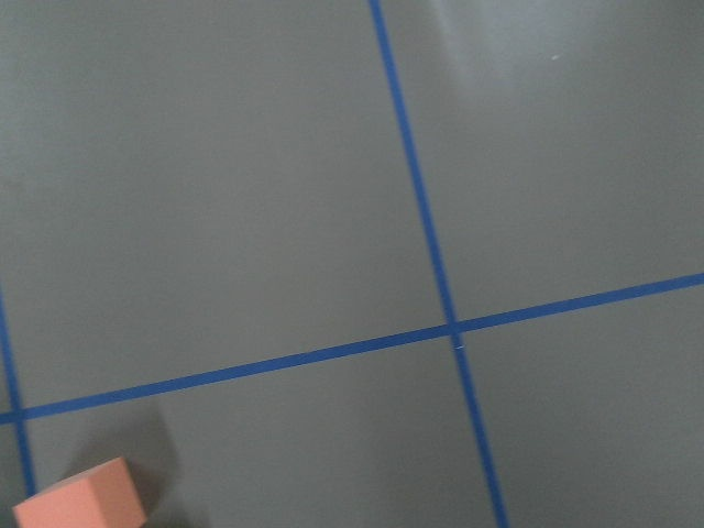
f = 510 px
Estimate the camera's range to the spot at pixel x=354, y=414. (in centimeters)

45.0 centimeters

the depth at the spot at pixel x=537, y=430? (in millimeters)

450 millimeters

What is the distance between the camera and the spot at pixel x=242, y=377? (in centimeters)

45.2 centimeters

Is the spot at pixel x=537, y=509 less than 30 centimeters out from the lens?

no

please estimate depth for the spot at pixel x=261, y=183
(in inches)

18.3 inches

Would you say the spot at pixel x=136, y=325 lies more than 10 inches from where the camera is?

yes

